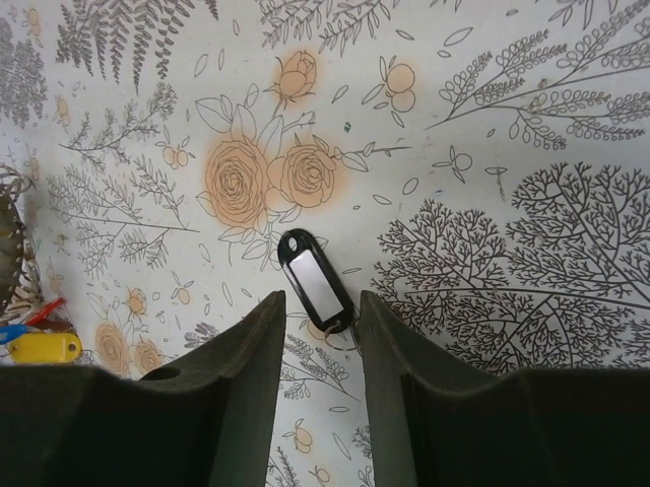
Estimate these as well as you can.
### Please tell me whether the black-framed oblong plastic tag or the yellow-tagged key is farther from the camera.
yellow-tagged key

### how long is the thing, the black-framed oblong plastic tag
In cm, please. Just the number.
4.8

